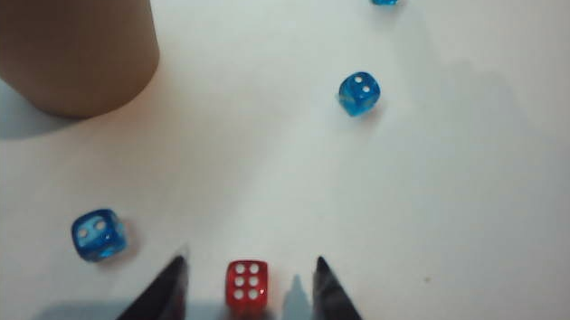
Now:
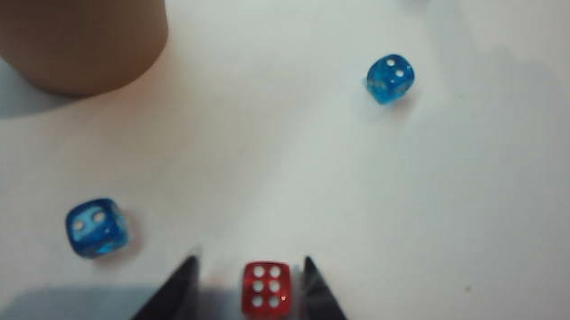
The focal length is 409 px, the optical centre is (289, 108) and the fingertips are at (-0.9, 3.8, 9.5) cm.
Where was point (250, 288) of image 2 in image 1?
[233, 283]
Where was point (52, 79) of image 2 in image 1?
[54, 103]
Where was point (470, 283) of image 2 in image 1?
[430, 275]
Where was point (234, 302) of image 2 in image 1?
[220, 297]
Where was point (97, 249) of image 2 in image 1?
[99, 254]
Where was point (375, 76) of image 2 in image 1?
[345, 91]
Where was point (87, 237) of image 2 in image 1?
[90, 243]
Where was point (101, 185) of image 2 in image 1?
[101, 197]
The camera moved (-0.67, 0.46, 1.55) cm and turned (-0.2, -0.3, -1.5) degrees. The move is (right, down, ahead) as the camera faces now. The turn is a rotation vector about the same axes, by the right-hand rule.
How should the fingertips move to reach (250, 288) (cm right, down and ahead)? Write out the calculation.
Same point in image 1: (233, 283)
Lens distortion: small
With the camera's turn undone = (233, 283) rotated by (0.2, 0.3, 1.5) degrees = (231, 280)
Disparity in x = 231 - 250 = -19 px
Pixels from centre = 231 - 289 = -58 px
Depth = (focal length * move right - pixels from centre * move ahead) / disparity = (409 * (-0.67) - (-58) * 1.55) / (-19) = (-274.03 - (-89.9)) / (-19) = -184.13 / (-19) = 9.7 cm
Right of the camera = (x - centre x) * depth / focal length = (250 - 289) * 9.7 / 409 = -0.9 cm
Down from the camera = (y - centre y) * depth / focal length = (288 - 108) * 9.7 / 409 = 4.3 cm
From the fingertips = (right, down, depth) - fingertips = (-0.9, 4.3, 9.7) - (-0.9, 3.8, 9.5) = (0.0, 0.5, 0.2) cm
Between the fingers? yes
